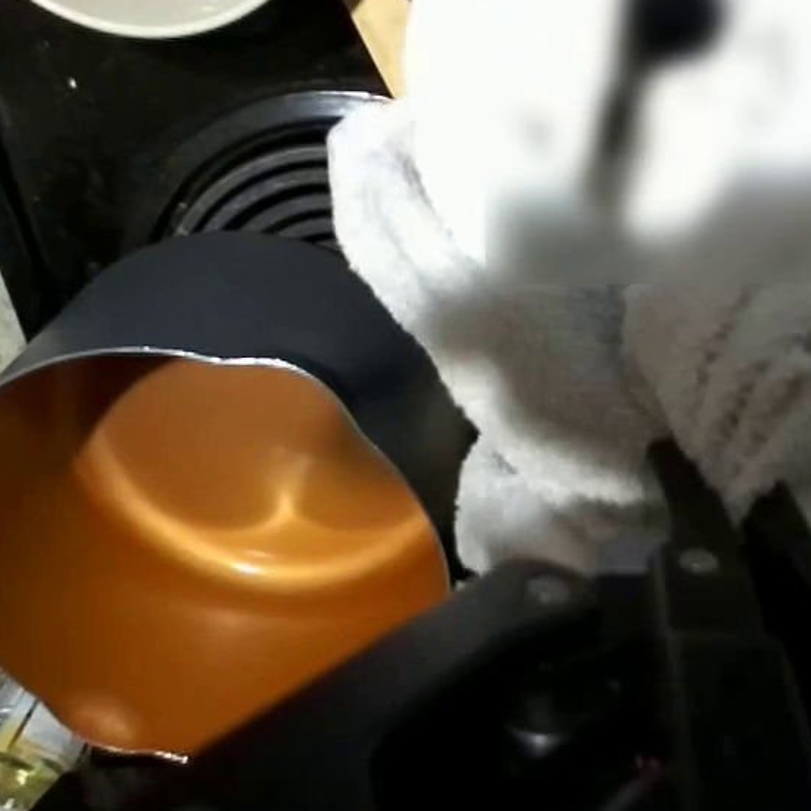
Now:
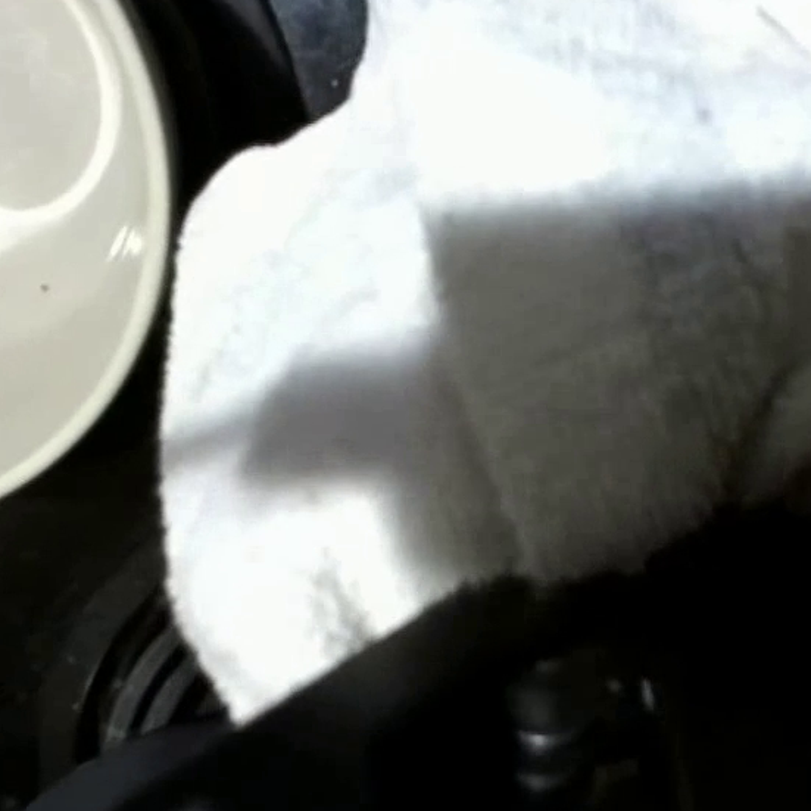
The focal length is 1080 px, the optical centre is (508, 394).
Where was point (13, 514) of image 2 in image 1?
[151, 70]
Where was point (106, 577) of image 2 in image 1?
[199, 128]
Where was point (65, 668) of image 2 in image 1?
[155, 183]
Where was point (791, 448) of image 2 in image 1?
moved
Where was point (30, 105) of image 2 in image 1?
out of view
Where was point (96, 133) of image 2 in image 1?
out of view
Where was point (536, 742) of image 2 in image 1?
on the gripper
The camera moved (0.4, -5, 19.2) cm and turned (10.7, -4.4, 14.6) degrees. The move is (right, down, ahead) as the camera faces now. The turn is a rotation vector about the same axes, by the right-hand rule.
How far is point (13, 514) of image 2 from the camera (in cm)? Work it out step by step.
Match in image 1: (151, 70)
Lens distortion: small
Without the rotation = (151, 70) rotated by (-10.7, 4.4, -14.6) degrees = (208, 367)
Shift in x = 208 − 13 = 195 px
Pixels from centre = 208 − 508 = -300 px
Depth = (focal length × move right − pixels from centre × move ahead) ÷ shift = (1080 × 0.4 − (-300) × 19.2) ÷ 195 = (432 − (-5760)) ÷ 195 = 6192 ÷ 195 = 31.8 cm
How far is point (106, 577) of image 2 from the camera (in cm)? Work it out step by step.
Match in image 1: (199, 128)
Lens distortion: small
Without the rotation = (199, 128) rotated by (-10.7, 4.4, -14.6) degrees = (262, 408)
Shift in y = 408 − 577 = -169 px
Pixels from centre = 408 − 394 = 14 px
Depth = (focal length × move down − pixels from centre × move ahead) ÷ shift = (1080 × (-5) − 14 × 19.2) ÷ (-169) = (-5400 − 268.8) ÷ (-169) = -5668.8 ÷ (-169) = 33.5 cm
